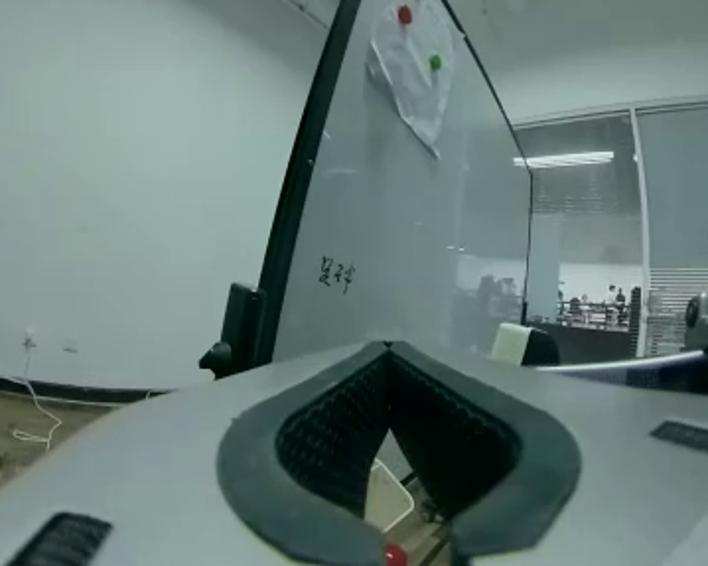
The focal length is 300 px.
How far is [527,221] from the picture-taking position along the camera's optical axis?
110.7 centimetres

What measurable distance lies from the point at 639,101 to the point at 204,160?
295.7 cm

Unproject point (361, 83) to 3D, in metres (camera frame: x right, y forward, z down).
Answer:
(0.004, 0.272, -0.212)

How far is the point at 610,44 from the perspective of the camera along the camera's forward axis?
1.19 metres

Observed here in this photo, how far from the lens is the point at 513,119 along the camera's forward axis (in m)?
1.70

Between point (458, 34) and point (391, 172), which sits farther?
point (458, 34)

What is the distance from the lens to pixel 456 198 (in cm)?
49.8

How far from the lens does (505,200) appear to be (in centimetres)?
79.2

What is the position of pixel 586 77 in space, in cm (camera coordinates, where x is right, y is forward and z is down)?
(161.1, 134.2, -132.6)

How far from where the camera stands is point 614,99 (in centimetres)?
123.3

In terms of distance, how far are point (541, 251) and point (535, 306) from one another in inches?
13.61

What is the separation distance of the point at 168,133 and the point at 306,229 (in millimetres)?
2053

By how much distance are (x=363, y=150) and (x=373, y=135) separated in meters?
0.03

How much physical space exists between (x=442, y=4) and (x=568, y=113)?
1763 millimetres

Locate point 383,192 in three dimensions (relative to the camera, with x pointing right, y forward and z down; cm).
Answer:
(3.3, 33.3, -10.4)

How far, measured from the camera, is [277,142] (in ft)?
7.09

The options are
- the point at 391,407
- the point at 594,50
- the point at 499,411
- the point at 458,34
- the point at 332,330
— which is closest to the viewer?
the point at 499,411

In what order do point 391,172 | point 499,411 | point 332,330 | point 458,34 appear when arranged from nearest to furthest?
point 499,411
point 332,330
point 391,172
point 458,34

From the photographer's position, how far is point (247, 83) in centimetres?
190.2

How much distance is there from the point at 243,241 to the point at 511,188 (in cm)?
185.6

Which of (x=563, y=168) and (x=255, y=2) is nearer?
(x=563, y=168)

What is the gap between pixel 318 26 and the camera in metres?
2.13

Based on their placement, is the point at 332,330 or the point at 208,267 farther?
the point at 208,267
